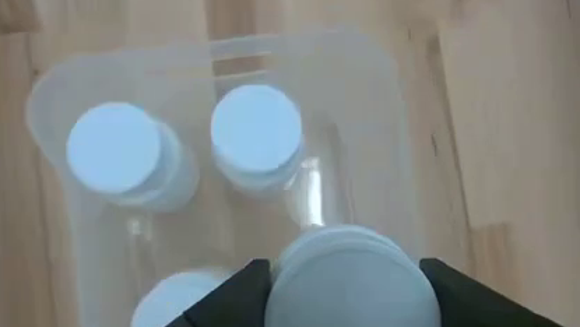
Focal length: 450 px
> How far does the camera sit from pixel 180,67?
25.8cm
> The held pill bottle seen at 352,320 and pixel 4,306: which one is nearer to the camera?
The held pill bottle seen at 352,320
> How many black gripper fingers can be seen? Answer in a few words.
Two black fingers
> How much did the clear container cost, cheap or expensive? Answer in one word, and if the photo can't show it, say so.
Unknown
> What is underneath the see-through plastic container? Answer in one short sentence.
A light wooden surface is under the container.
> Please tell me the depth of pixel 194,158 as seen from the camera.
23.9cm
